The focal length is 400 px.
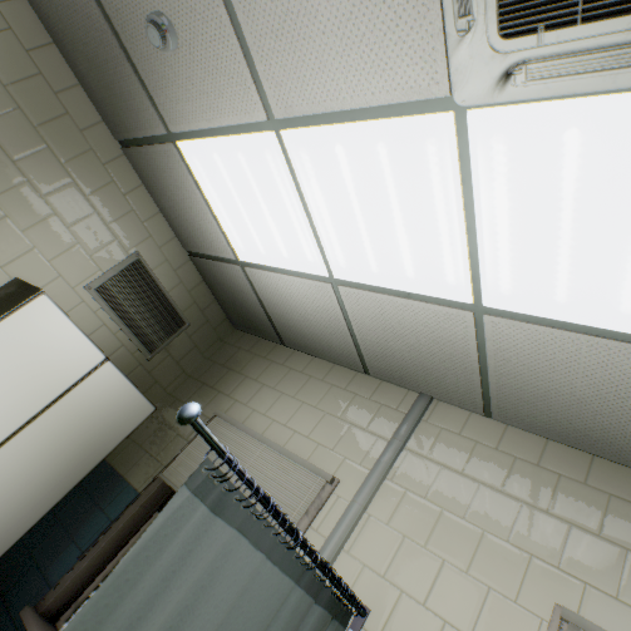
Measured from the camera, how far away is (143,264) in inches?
142

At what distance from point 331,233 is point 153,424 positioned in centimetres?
254

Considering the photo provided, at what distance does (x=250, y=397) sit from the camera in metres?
3.59

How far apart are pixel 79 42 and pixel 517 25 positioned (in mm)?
2729

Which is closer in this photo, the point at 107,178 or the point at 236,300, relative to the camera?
the point at 107,178

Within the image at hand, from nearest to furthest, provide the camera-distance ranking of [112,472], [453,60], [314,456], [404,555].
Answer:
[453,60]
[404,555]
[314,456]
[112,472]

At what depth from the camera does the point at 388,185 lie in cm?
190

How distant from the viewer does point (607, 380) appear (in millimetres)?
1815

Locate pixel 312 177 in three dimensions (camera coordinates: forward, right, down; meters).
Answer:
(2.18, 0.00, -0.74)

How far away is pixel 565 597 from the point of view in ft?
5.90

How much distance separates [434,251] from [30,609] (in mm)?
3374

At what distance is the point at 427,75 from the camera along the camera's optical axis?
1.47 metres

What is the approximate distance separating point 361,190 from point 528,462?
1.88 meters

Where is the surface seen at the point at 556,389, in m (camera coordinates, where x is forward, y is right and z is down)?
(2.06, 1.30, 0.40)

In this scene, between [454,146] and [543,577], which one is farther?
[543,577]

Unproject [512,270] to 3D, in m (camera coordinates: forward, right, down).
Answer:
(1.76, 0.90, -0.20)

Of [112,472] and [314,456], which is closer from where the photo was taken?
[314,456]

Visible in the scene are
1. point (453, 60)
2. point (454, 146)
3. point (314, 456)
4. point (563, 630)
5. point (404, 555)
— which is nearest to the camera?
point (453, 60)

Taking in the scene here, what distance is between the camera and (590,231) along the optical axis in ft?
4.73

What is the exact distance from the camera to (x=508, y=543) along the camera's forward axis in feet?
6.72

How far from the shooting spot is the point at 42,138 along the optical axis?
295cm

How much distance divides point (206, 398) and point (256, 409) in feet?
1.97

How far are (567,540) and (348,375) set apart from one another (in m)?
1.87
